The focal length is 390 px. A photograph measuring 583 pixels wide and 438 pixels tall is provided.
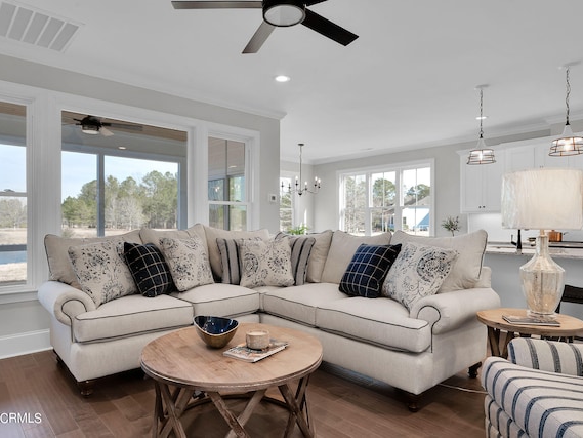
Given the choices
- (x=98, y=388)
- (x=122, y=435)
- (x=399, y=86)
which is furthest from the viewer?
(x=399, y=86)

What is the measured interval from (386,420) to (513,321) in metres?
0.90

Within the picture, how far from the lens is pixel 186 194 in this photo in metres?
4.58

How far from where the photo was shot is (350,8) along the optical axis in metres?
2.76

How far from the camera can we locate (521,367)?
163 centimetres

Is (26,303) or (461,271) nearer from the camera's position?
(461,271)

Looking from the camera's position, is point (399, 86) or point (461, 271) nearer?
point (461, 271)

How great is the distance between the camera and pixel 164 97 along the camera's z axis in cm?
426

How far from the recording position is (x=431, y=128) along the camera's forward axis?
6.39 meters

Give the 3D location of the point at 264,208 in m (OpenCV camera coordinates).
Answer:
(-0.36, -0.14, 5.26)

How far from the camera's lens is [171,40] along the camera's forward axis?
3185 mm

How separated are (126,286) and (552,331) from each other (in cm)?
276

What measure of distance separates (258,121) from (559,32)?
3.29 m

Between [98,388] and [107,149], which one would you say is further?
[107,149]

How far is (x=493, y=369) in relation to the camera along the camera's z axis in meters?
1.65

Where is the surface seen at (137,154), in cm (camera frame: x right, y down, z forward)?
(-170, -71, 424)

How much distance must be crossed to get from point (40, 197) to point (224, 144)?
7.38 ft

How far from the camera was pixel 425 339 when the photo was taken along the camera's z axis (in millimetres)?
2291

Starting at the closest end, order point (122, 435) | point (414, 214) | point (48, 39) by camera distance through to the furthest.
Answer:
point (122, 435) → point (48, 39) → point (414, 214)

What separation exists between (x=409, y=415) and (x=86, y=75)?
391 centimetres

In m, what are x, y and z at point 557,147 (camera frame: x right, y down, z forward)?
(2.82, -0.76, 4.25)

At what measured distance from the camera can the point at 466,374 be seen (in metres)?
2.90

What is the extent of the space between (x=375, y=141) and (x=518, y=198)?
531 centimetres
